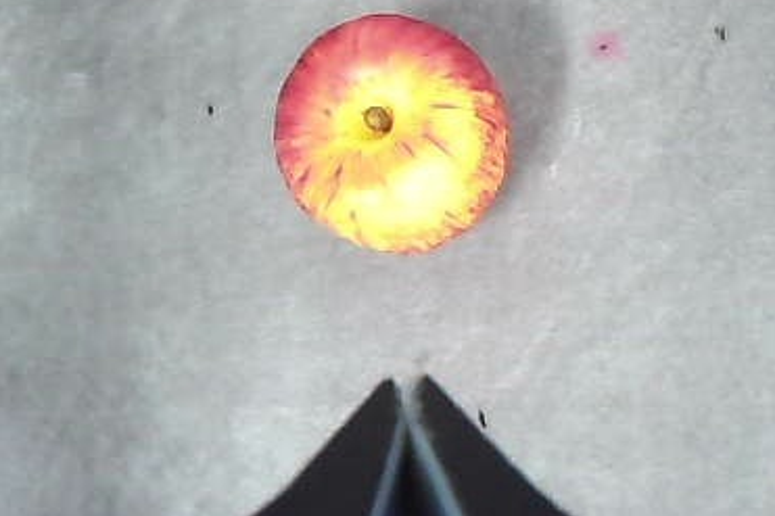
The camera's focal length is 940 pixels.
The fingertips would draw level with the apple after a forward move of 16 cm.
